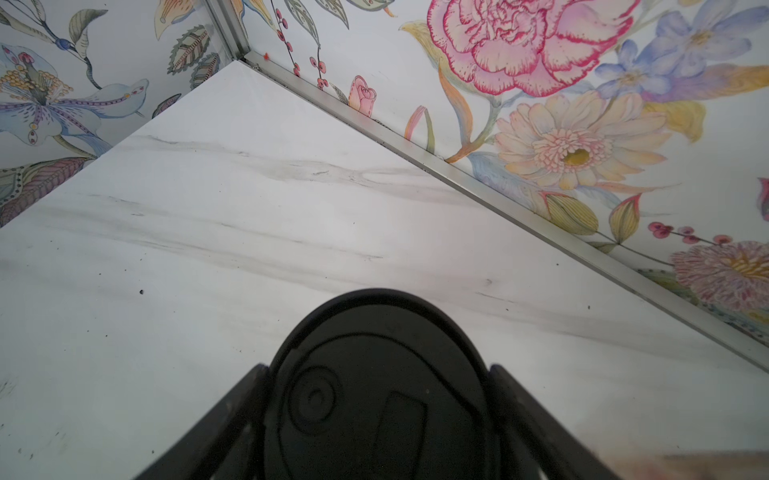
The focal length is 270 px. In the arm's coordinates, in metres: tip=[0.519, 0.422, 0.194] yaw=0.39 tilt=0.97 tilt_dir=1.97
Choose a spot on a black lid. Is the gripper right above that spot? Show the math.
Black lid: pixel (374, 395)
Going straight down, the gripper lands at: (377, 383)
Error right in the picture: about 0.000 m
Error up in the picture: about -0.003 m
Picture right, in the arm's axes = (cos(yaw), sin(yaw)) = (cos(0.39), sin(0.39)) = (0.925, 0.380)
Picture up, in the arm's axes = (-sin(yaw), cos(yaw)) = (-0.380, 0.925)
Move = error right * picture right + error up * picture up = 0.000 * (0.925, 0.380) + (-0.003) * (-0.380, 0.925) = (0.001, -0.003) m
Goal = tip + move = (0.519, 0.422) + (0.001, -0.003) = (0.520, 0.419) m
Distance to move = sqrt(0.001^2 + (-0.003)^2) = 0.003 m
Lined up (within 0.02 m)? 0.003 < 0.02, so yes
